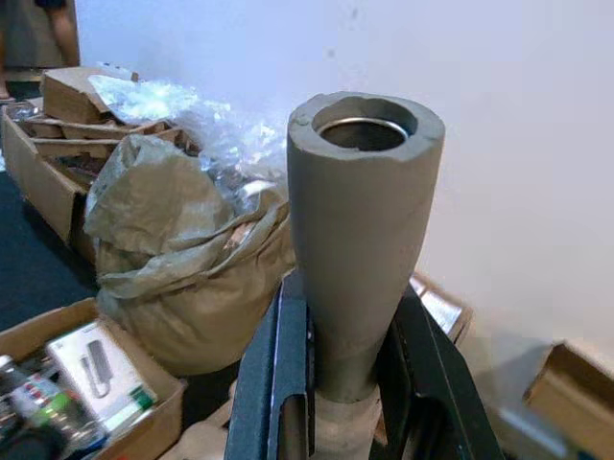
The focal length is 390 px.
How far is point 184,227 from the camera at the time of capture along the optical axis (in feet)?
2.58

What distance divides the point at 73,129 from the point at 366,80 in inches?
29.43

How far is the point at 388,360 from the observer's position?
0.08 meters

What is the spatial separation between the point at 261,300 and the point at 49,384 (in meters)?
0.41

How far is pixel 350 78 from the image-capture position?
0.92 metres

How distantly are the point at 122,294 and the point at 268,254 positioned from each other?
0.29 metres

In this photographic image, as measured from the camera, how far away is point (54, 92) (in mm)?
1011

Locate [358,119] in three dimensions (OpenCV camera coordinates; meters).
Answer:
(0.009, -0.019, 0.071)

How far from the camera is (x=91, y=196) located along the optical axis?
0.85 m

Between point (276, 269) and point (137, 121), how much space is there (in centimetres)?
53.6

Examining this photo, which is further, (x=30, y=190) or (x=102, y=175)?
(x=30, y=190)

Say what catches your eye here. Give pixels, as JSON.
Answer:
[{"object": "grey handle", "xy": [362, 231]}]

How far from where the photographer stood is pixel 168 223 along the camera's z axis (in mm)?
776

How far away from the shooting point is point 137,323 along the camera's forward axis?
0.79 meters

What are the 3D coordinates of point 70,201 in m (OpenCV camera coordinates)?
(-0.600, -0.059, 0.979)

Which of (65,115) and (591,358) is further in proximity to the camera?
(65,115)

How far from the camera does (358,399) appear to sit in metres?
0.09

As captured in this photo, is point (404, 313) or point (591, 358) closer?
point (404, 313)
